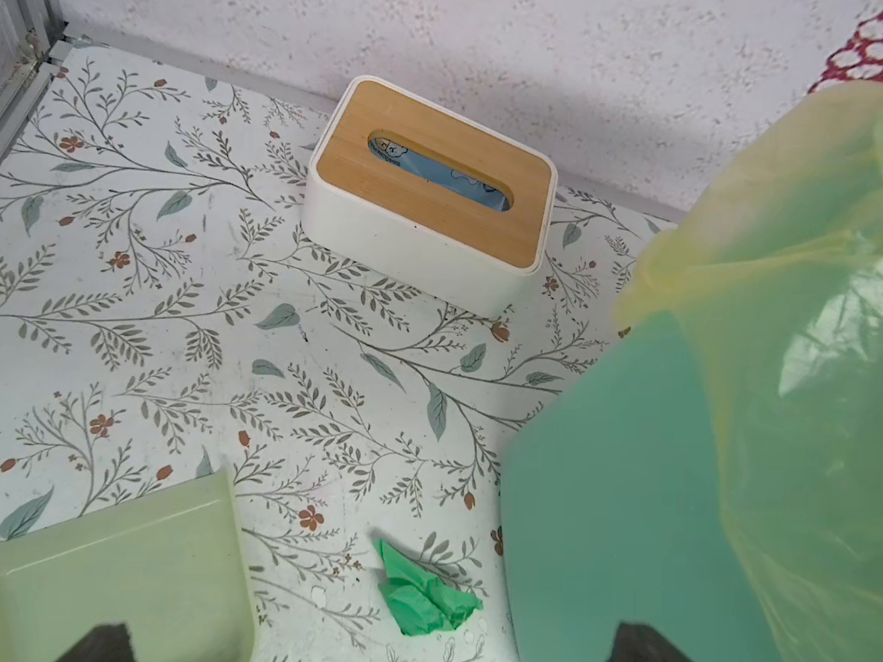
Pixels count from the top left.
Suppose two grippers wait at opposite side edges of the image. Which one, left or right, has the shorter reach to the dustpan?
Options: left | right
left
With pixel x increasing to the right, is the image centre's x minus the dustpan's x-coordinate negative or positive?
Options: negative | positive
positive
